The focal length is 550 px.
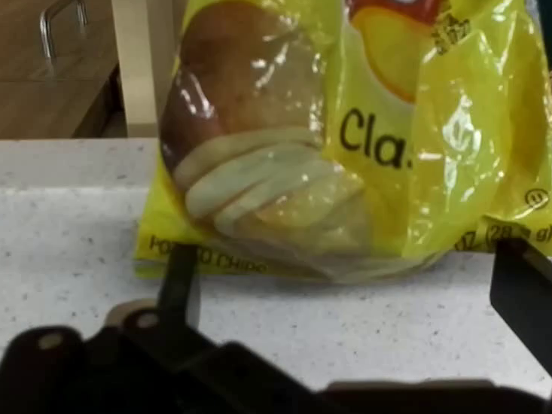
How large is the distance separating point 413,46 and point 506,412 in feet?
0.26

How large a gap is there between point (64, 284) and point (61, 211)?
0.095 ft

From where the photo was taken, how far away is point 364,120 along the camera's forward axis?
13.3 cm

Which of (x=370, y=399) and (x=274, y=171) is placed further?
(x=274, y=171)

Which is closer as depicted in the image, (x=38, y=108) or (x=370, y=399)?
(x=370, y=399)

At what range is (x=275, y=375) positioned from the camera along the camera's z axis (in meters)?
0.09

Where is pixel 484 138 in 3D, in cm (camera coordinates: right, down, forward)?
(5.3, -1.8, 14.4)

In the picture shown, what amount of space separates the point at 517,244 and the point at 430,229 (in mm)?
29

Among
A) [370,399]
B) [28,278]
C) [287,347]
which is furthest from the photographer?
[287,347]

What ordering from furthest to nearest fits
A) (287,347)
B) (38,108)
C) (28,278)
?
(38,108)
(287,347)
(28,278)

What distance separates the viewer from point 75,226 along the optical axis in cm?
16.7

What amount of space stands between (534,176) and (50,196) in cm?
13.7

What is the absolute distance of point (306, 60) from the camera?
13.2 cm

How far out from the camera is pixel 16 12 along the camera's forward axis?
0.51 meters

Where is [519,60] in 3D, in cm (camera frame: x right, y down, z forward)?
(6.2, -3.8, 14.5)

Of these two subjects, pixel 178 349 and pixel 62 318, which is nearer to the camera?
pixel 178 349

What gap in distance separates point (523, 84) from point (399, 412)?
0.316 feet

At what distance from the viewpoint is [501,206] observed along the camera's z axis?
0.15 m

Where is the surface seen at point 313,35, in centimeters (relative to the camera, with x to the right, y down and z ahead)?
(0.9, -4.1, 13.1)

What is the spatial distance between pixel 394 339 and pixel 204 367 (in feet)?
0.40

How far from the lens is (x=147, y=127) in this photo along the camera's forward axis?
8.63 inches

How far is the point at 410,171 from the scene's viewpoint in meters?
0.14

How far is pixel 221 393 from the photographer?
85 millimetres
